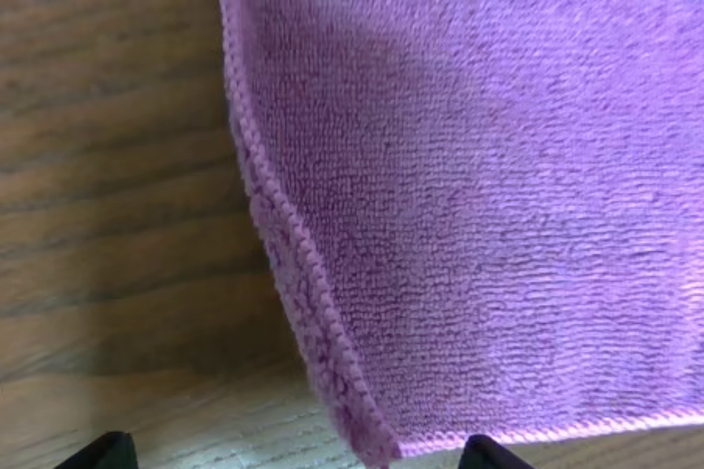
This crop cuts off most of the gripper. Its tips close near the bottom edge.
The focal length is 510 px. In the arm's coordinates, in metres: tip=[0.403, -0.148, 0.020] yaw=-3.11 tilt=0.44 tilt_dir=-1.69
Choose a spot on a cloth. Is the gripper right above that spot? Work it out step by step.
Cloth: at (516, 164)
Going straight down, the gripper lands at: (282, 418)
Offset right in the image ~ 0.055 m
Offset up in the image ~ 0.062 m
Image right, in the arm's axes = (cos(yaw), sin(yaw)) = (cos(-3.11), sin(-3.11)) = (-1.000, -0.032)
Image up, in the arm's axes = (-sin(yaw), cos(yaw)) = (0.032, -1.000)
Move = offset right * image right + offset up * image up = 0.055 * (-1.000, -0.032) + 0.062 * (0.032, -1.000) = (-0.053, -0.064) m
New position = tip + move = (0.403, -0.148) + (-0.053, -0.064) = (0.350, -0.212) m
Distance to move = sqrt((-0.053)**2 + (-0.064)**2) = 0.083 m
Lined up (within 0.02 m)? 0.083 >= 0.02, so no
